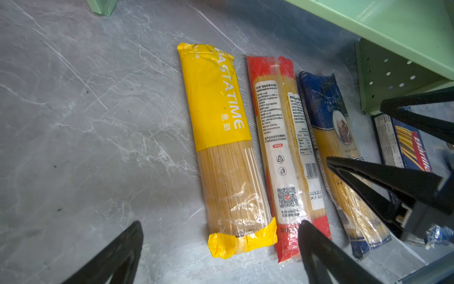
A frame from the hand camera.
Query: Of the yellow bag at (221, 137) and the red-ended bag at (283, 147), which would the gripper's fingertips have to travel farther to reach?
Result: the red-ended bag
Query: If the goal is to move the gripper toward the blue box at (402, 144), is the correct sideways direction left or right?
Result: right
